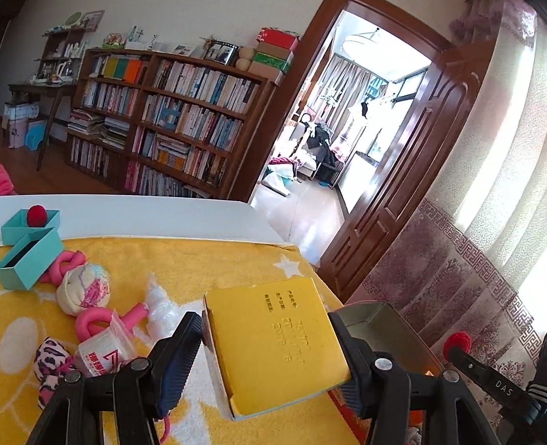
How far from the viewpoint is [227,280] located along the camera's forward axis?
0.36m

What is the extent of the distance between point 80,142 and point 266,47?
169.1cm

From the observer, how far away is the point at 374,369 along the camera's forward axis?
2.64 inches

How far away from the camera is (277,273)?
0.42 meters

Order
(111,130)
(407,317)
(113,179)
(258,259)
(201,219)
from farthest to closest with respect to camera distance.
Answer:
(113,179)
(111,130)
(407,317)
(201,219)
(258,259)

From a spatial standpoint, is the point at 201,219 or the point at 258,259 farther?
the point at 201,219

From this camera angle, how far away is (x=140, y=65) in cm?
130.7

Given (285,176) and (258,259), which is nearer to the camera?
(258,259)

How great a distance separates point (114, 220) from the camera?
37.5cm

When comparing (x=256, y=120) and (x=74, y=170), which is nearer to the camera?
(x=256, y=120)

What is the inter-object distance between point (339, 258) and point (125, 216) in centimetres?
143.8

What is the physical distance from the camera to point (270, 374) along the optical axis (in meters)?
0.07

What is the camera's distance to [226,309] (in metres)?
0.08

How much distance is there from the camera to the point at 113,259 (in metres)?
0.29

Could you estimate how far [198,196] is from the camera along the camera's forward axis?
160.6 centimetres

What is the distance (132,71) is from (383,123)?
2.76m

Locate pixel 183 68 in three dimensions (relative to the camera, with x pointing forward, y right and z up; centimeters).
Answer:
(129.4, -56.5, 103.6)

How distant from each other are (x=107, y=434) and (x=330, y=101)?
172.99 inches

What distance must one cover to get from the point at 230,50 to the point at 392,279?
157.0cm

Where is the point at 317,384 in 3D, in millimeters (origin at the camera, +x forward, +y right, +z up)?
(67, 15, -53)

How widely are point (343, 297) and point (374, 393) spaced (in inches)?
52.96

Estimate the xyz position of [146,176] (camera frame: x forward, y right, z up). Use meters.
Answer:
(1.597, -0.923, 0.364)

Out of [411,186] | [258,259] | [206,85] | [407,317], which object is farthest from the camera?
[206,85]
